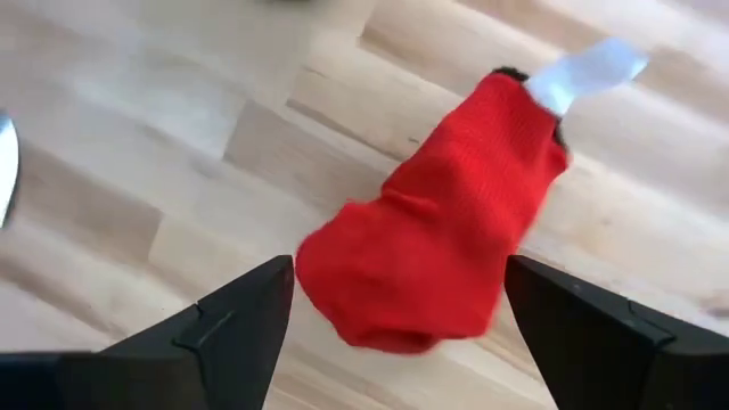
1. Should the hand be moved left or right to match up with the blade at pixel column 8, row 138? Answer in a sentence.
To grasp the blade at pixel column 8, row 138, the jaws have to slide left.
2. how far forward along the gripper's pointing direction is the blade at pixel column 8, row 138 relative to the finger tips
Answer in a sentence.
For the fingertips to be even with the blade at pixel column 8, row 138, the arm must advance 4.8 inches.
